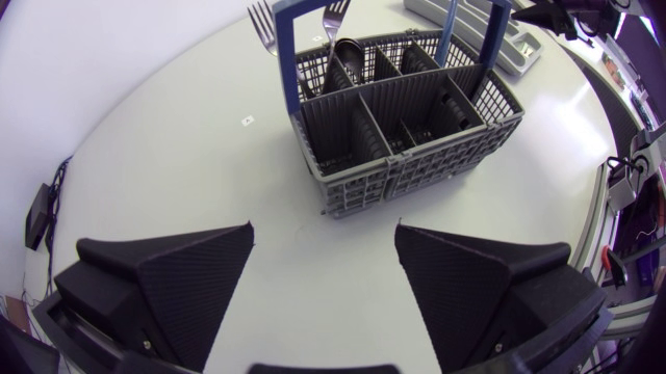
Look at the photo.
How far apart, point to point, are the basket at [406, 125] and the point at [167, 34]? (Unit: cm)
They're about 60.2 cm apart.
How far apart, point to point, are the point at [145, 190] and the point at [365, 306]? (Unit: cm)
They're about 37.0 cm apart.
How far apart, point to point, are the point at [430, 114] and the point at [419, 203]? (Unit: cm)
They're about 10.6 cm apart.
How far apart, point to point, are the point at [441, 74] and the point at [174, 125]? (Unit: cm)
They're about 42.6 cm apart.
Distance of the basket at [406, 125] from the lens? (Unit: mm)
The camera is 264 mm from the basket at [406, 125].
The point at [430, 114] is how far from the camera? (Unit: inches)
Somewhere near 10.1 in.
